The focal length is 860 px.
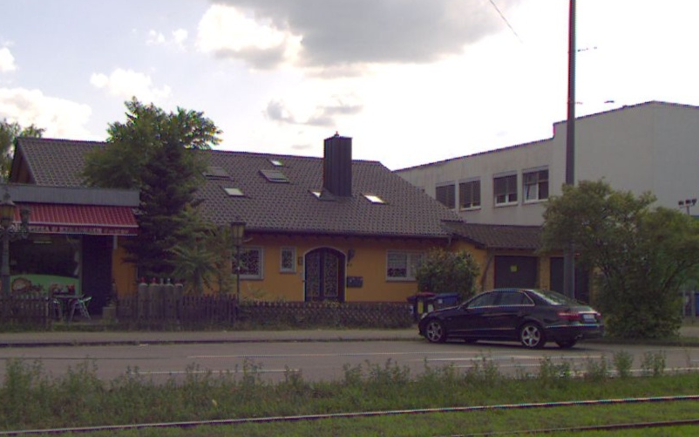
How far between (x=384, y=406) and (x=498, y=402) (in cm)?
152

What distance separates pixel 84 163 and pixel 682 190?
89.1ft

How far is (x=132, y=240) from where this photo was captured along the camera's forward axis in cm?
2843

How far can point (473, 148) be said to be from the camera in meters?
51.3

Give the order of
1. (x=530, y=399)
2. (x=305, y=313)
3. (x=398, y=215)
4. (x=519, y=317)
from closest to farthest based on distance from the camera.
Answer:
(x=530, y=399) → (x=519, y=317) → (x=305, y=313) → (x=398, y=215)

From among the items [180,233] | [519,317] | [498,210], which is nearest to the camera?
[519,317]

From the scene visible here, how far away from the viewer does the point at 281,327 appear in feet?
78.2

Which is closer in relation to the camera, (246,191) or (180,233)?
(180,233)

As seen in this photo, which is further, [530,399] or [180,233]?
[180,233]

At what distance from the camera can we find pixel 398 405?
382 inches

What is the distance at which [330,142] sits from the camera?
129ft

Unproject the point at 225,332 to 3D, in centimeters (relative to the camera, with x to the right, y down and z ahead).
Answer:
(-327, 287, 2204)

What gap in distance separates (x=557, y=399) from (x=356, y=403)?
8.31 feet

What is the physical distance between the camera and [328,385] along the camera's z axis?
10389mm

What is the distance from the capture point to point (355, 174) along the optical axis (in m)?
42.6

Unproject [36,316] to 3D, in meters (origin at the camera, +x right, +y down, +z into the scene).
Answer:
(-8.55, 2.53, 22.48)

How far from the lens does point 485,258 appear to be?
35898mm

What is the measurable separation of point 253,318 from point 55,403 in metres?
16.8

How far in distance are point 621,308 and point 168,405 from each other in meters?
20.3

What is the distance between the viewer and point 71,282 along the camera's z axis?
27.6m

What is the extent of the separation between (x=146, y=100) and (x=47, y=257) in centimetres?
866

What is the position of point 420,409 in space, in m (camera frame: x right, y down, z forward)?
(0.76, 2.03, 9.57)

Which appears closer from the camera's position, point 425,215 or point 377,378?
point 377,378
